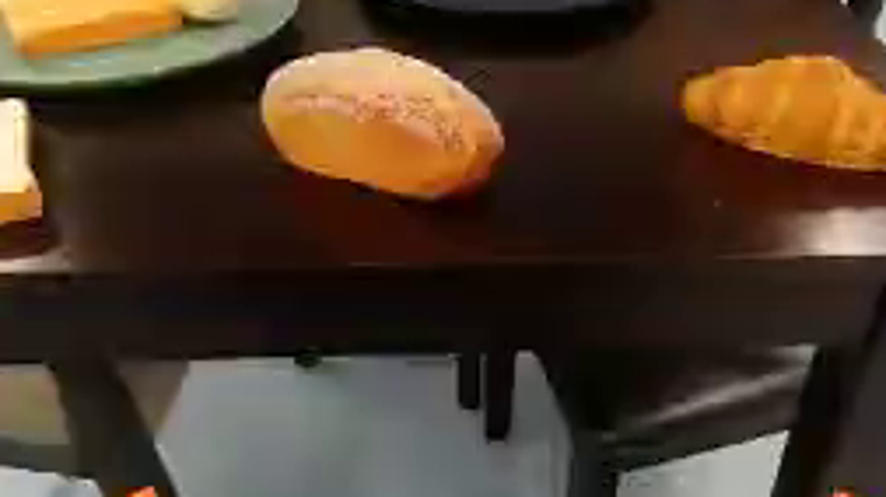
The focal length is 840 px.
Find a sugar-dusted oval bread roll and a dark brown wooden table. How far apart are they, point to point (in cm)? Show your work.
Sugar-dusted oval bread roll: pixel (383, 124), depth ~ 41.0 cm
Dark brown wooden table: pixel (183, 250), depth ~ 40.2 cm
Difference across the image ~ 11.4 cm
Depth difference = 41.0 - 40.2 = 0.8 cm
Straight-line distance = sqrt(difference across the image**2 + depth difference**2) = sqrt(11.4**2 + 0.8**2) = 11.4 cm
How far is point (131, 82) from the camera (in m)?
0.512
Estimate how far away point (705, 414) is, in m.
0.771
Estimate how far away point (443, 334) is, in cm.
42.6
